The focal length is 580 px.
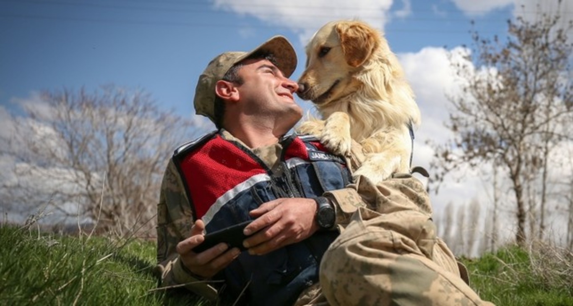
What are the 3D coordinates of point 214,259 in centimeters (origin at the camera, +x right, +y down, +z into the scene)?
(-37, 56, 303)

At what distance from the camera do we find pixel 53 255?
3037 mm

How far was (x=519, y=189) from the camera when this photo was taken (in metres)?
19.0

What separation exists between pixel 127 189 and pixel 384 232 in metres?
21.0

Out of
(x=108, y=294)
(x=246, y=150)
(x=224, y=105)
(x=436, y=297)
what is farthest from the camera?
(x=224, y=105)

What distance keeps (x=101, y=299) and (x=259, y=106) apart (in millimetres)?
1827

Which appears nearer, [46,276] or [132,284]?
[46,276]

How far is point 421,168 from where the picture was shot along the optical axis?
3650 millimetres

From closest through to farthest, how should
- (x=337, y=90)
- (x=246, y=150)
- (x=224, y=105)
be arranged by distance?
(x=246, y=150), (x=224, y=105), (x=337, y=90)

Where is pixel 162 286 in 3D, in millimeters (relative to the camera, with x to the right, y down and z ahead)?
(-710, 769, 3342)

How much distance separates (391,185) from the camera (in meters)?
3.21

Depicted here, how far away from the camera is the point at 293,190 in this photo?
337 cm

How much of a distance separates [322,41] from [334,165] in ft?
7.71

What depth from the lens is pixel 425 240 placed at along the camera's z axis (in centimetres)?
274

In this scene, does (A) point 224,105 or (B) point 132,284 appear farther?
(A) point 224,105

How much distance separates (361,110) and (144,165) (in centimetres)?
1894

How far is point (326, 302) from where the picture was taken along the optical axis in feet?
9.22

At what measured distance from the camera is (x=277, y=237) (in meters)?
2.94

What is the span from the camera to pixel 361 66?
5.31m

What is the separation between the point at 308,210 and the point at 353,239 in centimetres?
55

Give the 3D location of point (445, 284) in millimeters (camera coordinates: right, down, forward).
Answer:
(656, 541, 2396)

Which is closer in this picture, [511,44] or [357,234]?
[357,234]

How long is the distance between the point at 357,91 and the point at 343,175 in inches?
71.7
